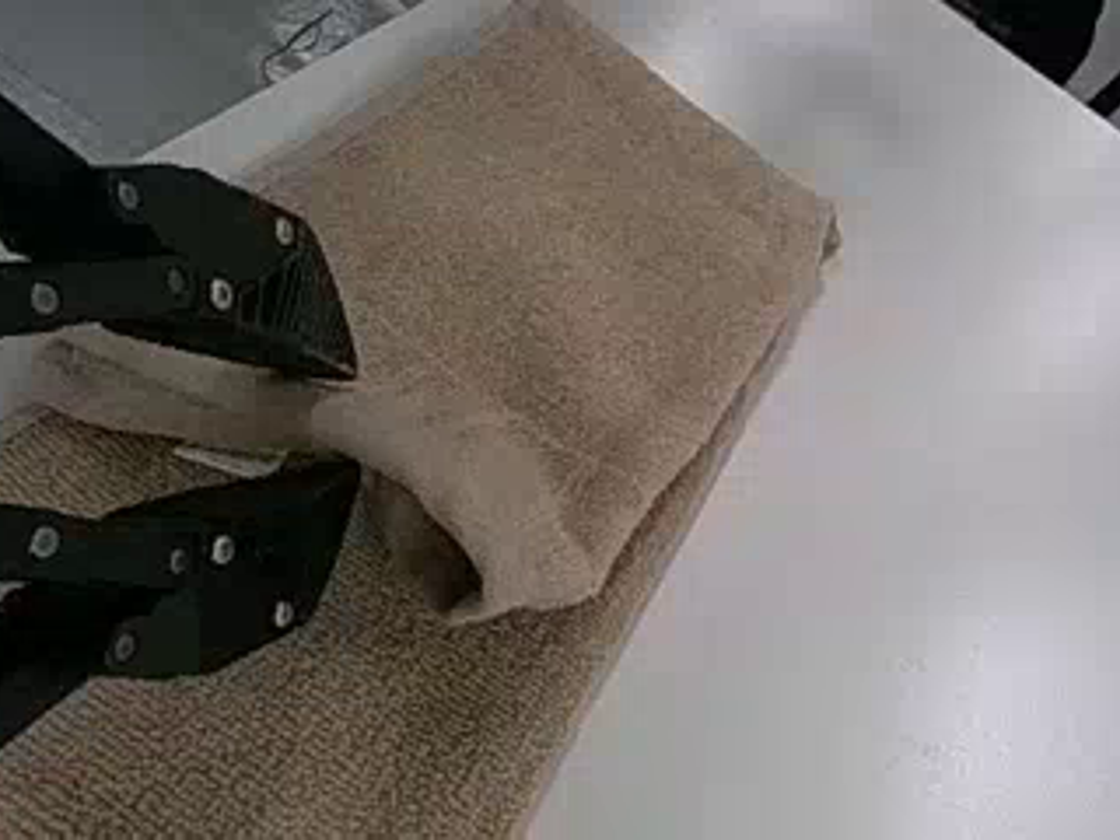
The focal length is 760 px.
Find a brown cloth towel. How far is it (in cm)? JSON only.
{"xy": [572, 243], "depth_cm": 28.7}
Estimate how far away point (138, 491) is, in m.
0.20
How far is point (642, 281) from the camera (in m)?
0.29
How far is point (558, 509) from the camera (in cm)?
22.7
